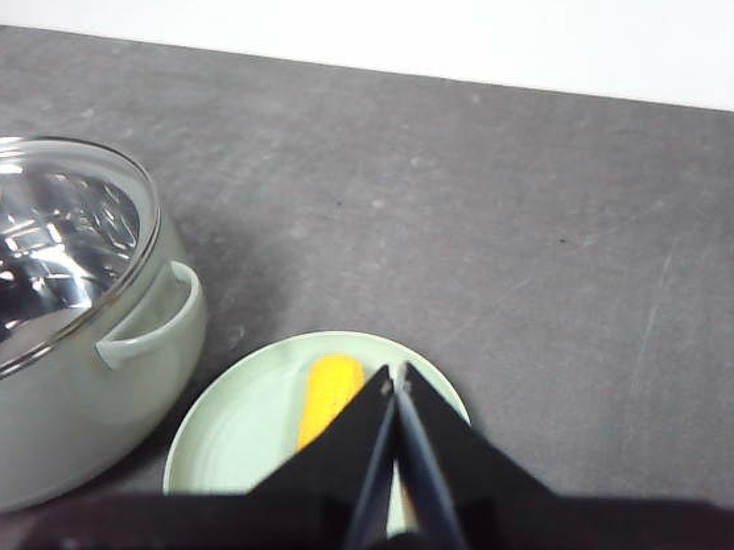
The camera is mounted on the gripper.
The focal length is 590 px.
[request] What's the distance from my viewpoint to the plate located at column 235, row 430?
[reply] About 43.1 cm.
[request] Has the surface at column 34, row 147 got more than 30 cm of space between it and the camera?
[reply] Yes.
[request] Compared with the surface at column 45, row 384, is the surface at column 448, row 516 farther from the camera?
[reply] No.
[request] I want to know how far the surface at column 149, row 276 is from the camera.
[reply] About 37.5 cm.
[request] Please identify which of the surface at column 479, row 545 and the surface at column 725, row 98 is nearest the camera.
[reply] The surface at column 479, row 545.
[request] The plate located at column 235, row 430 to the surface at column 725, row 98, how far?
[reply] About 65.9 cm.
